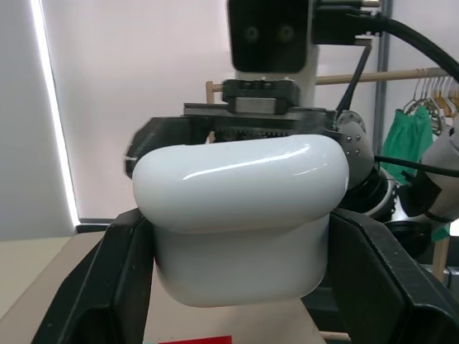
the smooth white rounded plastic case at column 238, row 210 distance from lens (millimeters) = 76
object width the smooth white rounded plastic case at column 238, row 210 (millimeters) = 45
